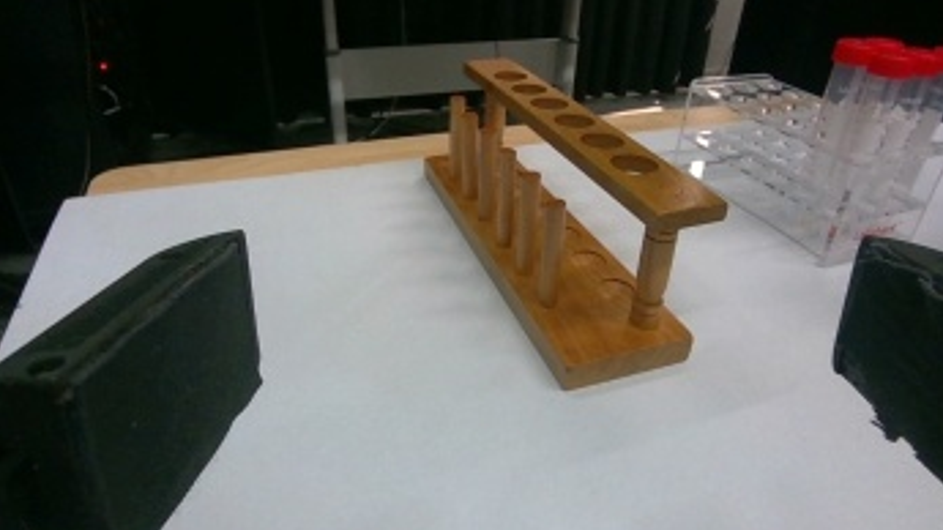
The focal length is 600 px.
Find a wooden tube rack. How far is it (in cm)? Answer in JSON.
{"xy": [602, 331], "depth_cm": 28.1}
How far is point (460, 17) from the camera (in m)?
2.125
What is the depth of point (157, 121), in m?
1.916
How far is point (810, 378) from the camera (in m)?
0.281
